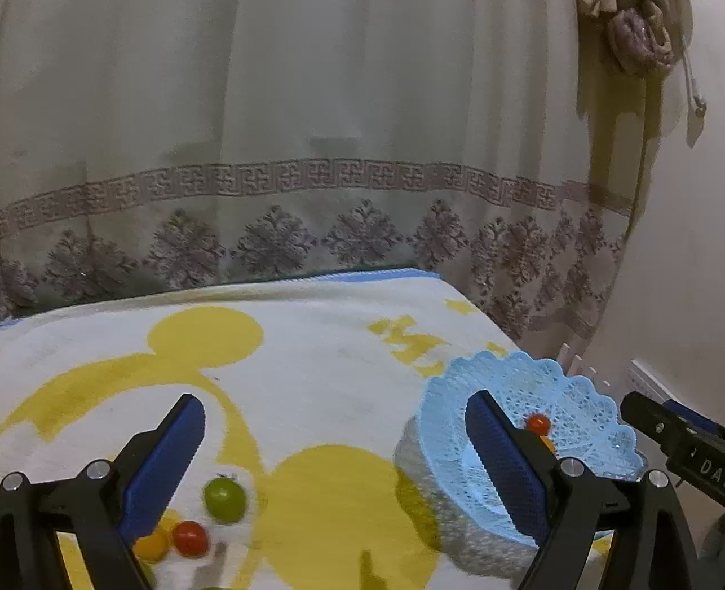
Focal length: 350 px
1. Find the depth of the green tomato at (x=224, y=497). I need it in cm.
20.4cm
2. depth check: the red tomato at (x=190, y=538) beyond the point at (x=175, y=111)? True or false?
false
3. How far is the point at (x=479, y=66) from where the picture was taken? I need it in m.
0.498m
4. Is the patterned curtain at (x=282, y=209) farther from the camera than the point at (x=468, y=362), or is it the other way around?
the patterned curtain at (x=282, y=209)
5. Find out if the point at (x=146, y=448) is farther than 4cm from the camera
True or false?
true
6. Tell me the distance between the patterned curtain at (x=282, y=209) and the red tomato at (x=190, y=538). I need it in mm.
465mm
